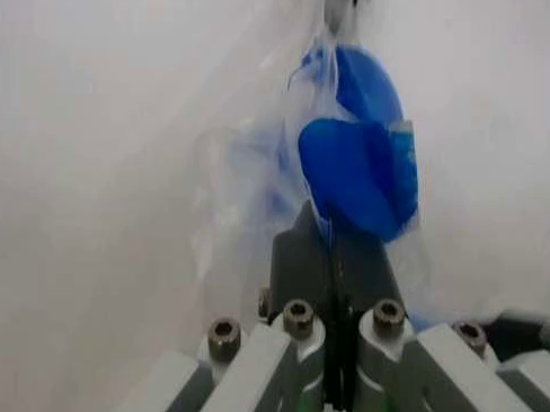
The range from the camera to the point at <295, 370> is 8.4 cm.
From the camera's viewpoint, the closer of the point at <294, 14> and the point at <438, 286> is the point at <294, 14>.
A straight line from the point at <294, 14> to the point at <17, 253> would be 29.5 cm long.
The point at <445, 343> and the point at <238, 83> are 28.5 cm apart.
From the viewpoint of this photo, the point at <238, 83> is 33.0 cm away.
